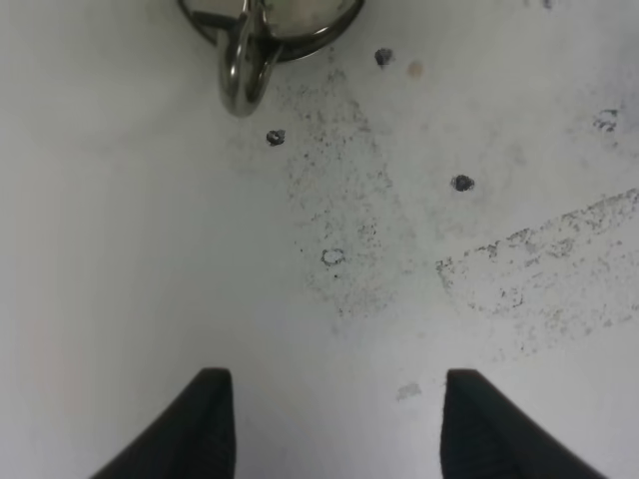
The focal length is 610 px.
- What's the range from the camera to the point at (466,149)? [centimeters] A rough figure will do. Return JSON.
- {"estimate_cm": 28}
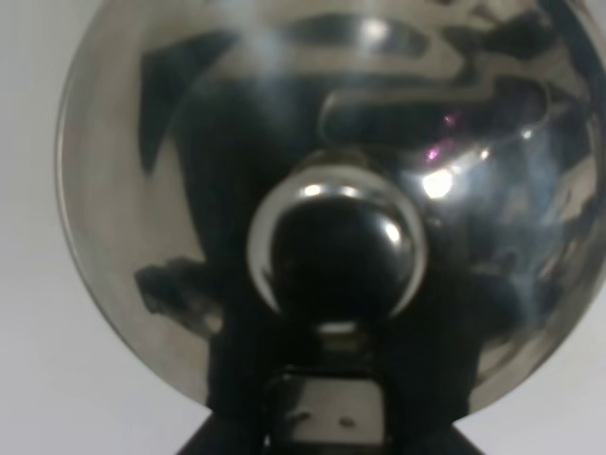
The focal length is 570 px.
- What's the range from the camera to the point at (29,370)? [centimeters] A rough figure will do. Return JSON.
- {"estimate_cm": 39}
